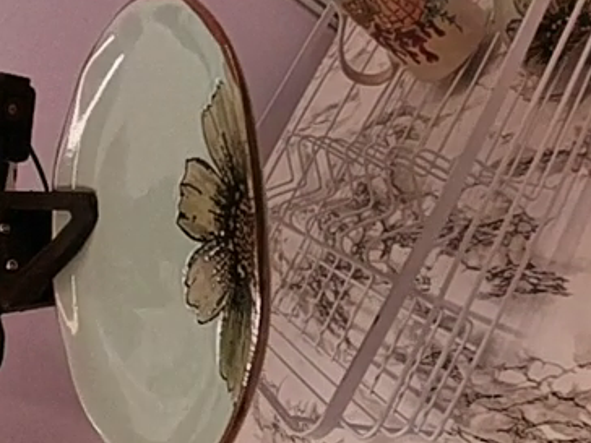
(1) Depth reading at pixel (281, 122)? Answer in inches. A rough figure will do. Tell me briefly.
Solution: Along the camera's viewing axis, pixel (281, 122) is 35 inches out.
(2) Order pixel (278, 434) and pixel (169, 164) by distance to the camera: which is closest? Tell me briefly.
Solution: Of pixel (278, 434) and pixel (169, 164), the one in front from the camera's view is pixel (169, 164).
(3) I need to know which of pixel (517, 323) and pixel (56, 419) is farther from the camera. Tell me briefly.
Solution: Measured from the camera, the farther of pixel (517, 323) and pixel (56, 419) is pixel (56, 419).
(4) Relative to the camera, is pixel (401, 202) nearer than pixel (172, 421)? Answer yes or no.
Solution: no
(5) How far is pixel (517, 323) away from pixel (172, 421)? Answer in inches. A rough figure will do. Tell me briefly.
Solution: distance from pixel (517, 323) to pixel (172, 421) is roughly 9 inches
